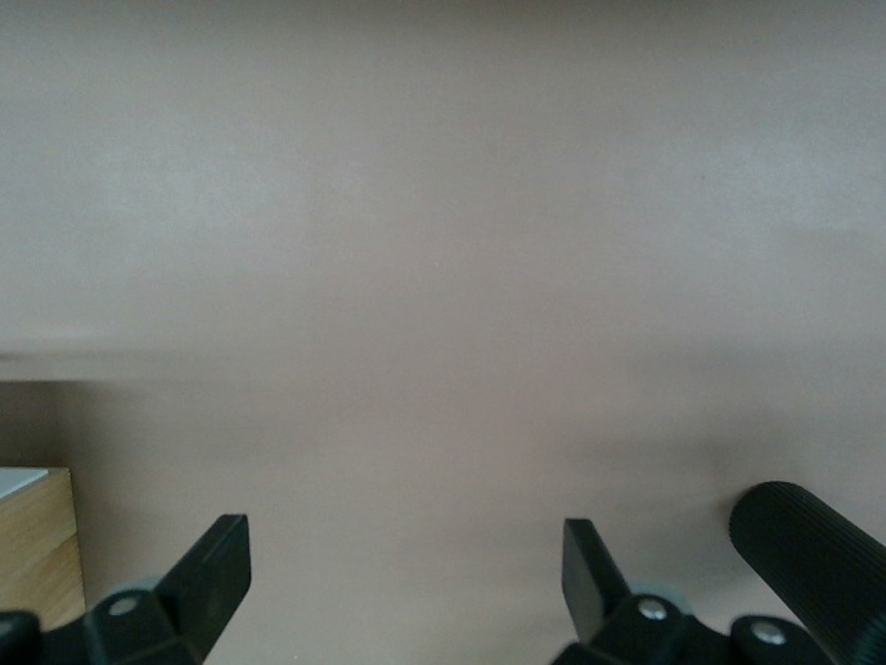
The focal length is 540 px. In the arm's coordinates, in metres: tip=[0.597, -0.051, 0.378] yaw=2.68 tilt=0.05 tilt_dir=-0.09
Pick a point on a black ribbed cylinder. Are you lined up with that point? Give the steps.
Black ribbed cylinder: at (817, 560)
Going straight down, the gripper lands at: (448, 344)
Gap right in the image ~ 0.300 m
Gap up in the image ~ -0.163 m
Image right, in the arm's axes = (cos(yaw), sin(yaw)) = (cos(2.68), sin(2.68)) = (-0.895, 0.445)
Image up, in the arm's axes = (-sin(yaw), cos(yaw)) = (-0.445, -0.895)
Move = gap right * image right + gap up * image up = 0.300 * (-0.895, 0.445) + (-0.163) * (-0.445, -0.895) = (-0.196, 0.279) m
New position = tip + move = (0.597, -0.051) + (-0.196, 0.279) = (0.401, 0.228) m
Distance to move = sqrt((-0.196)**2 + 0.279**2) = 0.341 m
Lined up (within 0.02 m)? 0.341 >= 0.02, so no
